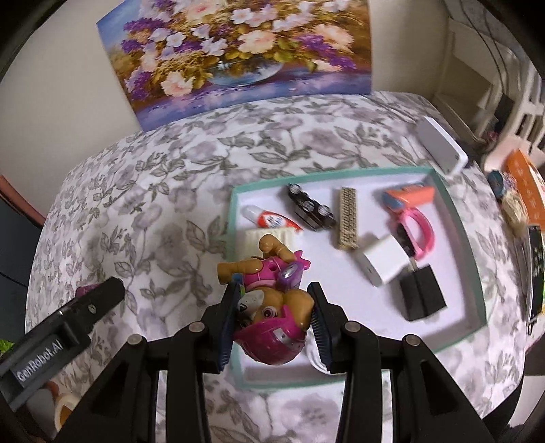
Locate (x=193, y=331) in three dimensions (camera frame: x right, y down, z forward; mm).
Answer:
(-30, 37, 70)

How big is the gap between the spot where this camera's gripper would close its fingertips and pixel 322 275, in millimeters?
104

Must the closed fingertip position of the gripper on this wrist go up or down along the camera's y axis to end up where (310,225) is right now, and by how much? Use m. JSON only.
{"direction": "up", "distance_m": 0.046}

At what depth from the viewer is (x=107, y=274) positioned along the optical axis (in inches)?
10.50

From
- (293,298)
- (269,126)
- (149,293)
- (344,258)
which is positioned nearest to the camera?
(293,298)

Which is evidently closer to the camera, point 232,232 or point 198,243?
point 232,232

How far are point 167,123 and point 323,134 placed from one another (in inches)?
15.24

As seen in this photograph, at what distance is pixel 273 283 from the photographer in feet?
0.347

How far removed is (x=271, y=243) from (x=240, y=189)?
14.8cm

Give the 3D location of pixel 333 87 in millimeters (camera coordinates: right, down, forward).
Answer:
(135, -319, 360)

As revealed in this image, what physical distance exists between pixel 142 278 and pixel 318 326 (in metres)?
0.266

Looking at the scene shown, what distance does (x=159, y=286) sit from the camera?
24.5 cm

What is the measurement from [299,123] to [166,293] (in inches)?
13.59

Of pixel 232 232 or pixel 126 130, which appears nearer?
pixel 232 232

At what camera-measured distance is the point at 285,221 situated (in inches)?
9.11

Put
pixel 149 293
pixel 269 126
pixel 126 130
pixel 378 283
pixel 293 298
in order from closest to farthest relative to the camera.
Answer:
pixel 293 298, pixel 378 283, pixel 149 293, pixel 269 126, pixel 126 130

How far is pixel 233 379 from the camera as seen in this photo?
0.183 meters

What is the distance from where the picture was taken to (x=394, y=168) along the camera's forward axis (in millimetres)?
234

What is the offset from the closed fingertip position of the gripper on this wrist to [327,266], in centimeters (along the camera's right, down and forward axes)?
(6.0, -0.1, 9.2)

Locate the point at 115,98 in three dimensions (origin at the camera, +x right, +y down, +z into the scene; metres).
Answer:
(-0.439, -0.382, 0.369)

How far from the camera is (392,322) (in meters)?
0.181

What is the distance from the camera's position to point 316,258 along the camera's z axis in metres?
0.227

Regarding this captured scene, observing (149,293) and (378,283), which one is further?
(149,293)

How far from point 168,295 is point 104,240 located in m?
0.204

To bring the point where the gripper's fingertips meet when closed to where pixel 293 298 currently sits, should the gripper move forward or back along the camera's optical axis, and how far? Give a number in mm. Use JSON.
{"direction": "back", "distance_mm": 34}

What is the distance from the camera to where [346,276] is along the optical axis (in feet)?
0.698

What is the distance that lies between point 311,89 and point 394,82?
250 millimetres
